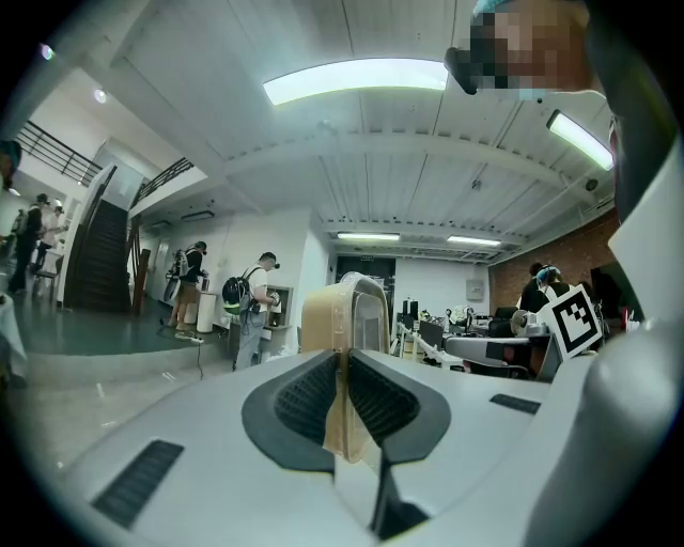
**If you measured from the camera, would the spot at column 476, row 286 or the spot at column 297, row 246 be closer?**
spot at column 297, row 246

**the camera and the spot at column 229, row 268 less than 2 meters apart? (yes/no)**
No

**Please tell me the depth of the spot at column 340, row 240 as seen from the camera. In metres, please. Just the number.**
4.80

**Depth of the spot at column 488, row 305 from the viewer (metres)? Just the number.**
4.59

